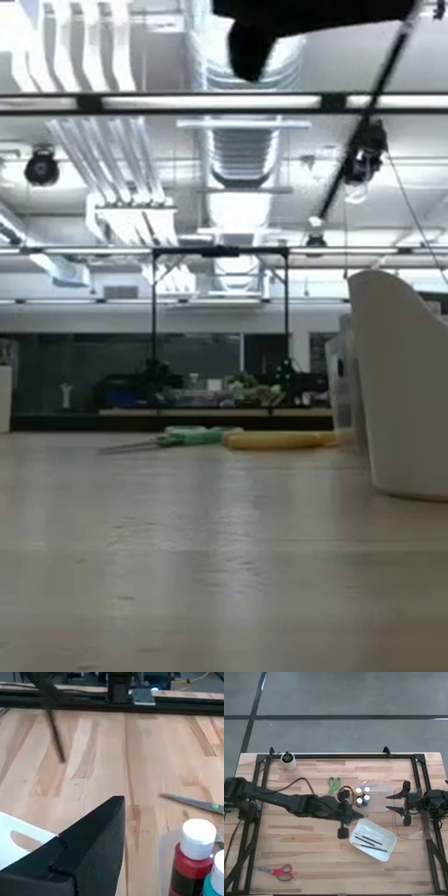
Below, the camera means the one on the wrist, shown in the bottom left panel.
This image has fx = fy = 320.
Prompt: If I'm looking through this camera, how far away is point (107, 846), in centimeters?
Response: ~8.3 cm.

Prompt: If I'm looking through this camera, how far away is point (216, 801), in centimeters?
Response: ~44.7 cm.

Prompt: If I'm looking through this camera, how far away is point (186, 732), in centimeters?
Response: ~63.9 cm.

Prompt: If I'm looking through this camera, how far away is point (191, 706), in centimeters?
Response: ~74.1 cm.

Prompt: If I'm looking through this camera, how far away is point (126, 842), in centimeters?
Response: ~38.4 cm.

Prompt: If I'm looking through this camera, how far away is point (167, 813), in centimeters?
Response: ~42.7 cm.

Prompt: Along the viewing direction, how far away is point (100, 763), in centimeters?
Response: ~53.7 cm.

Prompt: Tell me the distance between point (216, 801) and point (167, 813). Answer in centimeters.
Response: ~8.1 cm.

